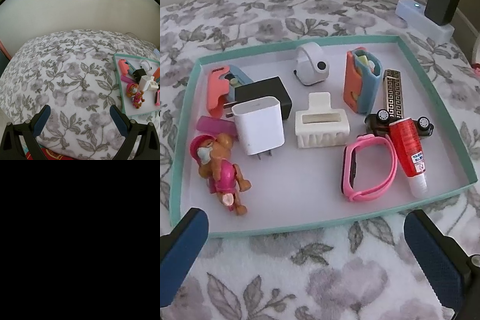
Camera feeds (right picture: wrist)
- I'm wondering whether the white hair clip at x=321, y=126 is less wide than 100 mm. True or false?
- True.
- For this image, determine the depth of the white hair clip at x=321, y=126. No need to be exact. Tell me briefly.
- It's about 223 mm away.
- Report the point-to-point distance between the teal-rimmed white tray at x=457, y=141 and the pink toy dog at x=219, y=169. No need to be exact. Tell me briefly.
- Approximately 241 mm.
- Which is closer to the camera if you compare the black adapter at x=439, y=8 and the toy car at x=381, y=120? Tell me briefly.
- the toy car
